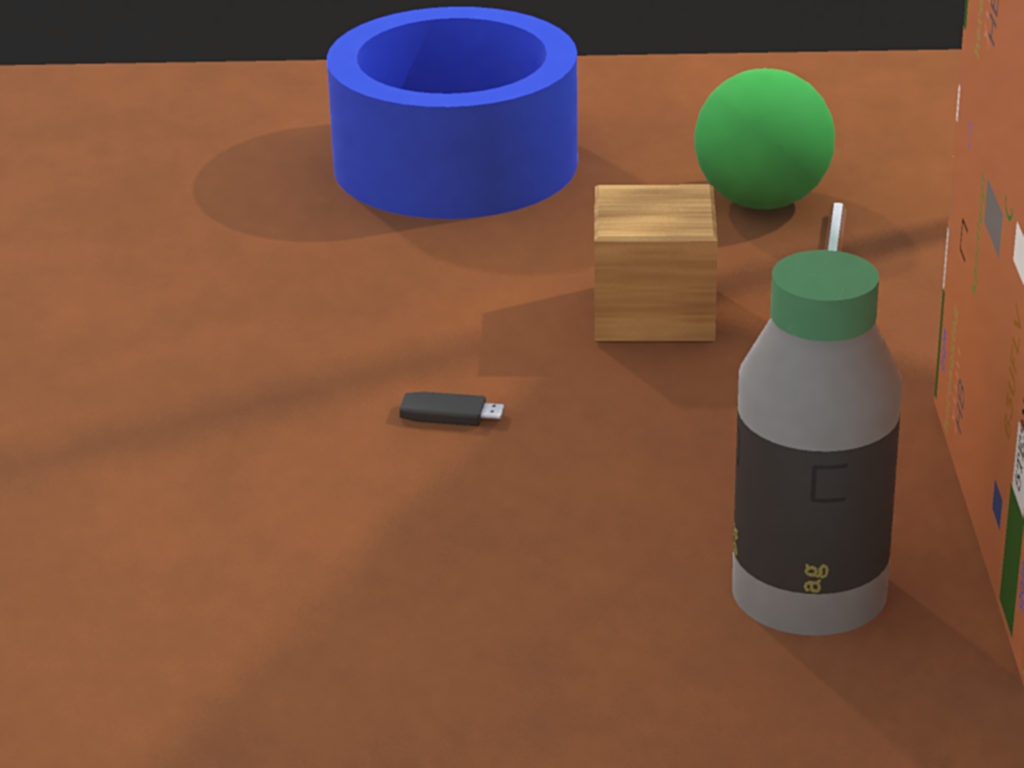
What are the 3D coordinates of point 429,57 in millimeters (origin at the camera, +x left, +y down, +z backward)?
(34, -136, -1028)

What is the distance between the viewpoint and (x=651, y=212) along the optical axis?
87.7 centimetres

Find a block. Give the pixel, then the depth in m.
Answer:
(655, 263), 0.866 m

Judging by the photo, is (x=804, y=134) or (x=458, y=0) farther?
(x=458, y=0)

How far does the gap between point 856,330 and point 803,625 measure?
0.095 meters

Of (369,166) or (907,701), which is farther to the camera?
(369,166)

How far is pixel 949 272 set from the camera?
0.809m

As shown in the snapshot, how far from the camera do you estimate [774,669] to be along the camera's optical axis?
71.9 cm

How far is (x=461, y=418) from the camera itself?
2.740 ft

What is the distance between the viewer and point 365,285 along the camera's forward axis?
92.5cm

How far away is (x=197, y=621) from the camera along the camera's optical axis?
745mm

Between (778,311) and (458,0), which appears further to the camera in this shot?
(458,0)

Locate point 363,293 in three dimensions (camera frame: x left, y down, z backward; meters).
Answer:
(0.055, -0.034, -0.919)

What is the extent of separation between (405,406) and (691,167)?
0.723 ft

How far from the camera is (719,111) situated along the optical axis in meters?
0.946

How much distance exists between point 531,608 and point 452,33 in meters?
0.351

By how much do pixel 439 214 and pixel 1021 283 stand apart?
324mm

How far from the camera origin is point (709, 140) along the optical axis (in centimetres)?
94.9
